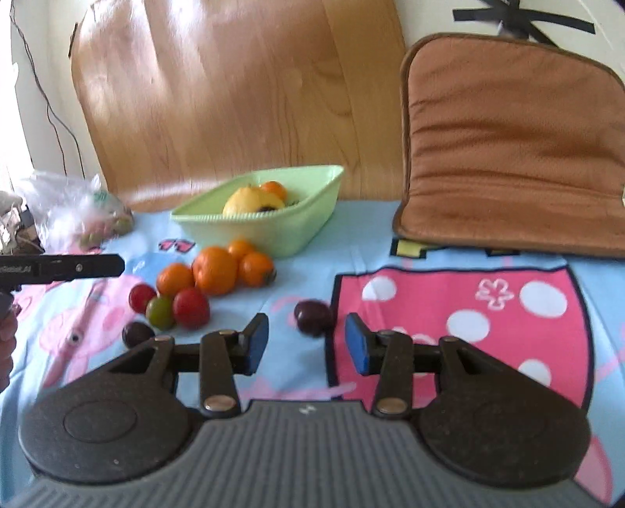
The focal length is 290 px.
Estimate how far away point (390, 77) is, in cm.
31.6
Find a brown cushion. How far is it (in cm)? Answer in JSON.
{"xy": [512, 149], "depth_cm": 28.7}
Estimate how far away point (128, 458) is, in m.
0.03
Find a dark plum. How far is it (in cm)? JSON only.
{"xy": [313, 317], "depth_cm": 17.5}
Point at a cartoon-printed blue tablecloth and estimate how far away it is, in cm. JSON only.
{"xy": [363, 250], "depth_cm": 26.1}
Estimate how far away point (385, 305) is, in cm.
19.1
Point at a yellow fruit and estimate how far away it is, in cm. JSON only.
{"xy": [250, 201], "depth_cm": 27.6}
